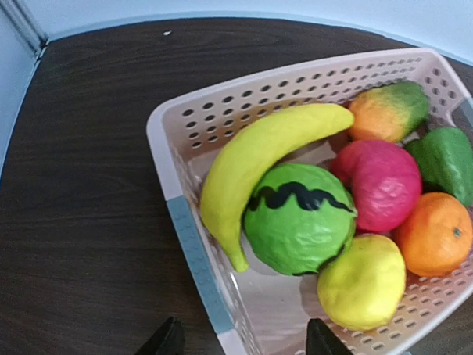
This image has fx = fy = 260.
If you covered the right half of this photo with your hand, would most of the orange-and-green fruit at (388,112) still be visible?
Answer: no
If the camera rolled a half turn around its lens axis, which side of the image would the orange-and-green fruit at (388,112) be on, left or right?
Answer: left
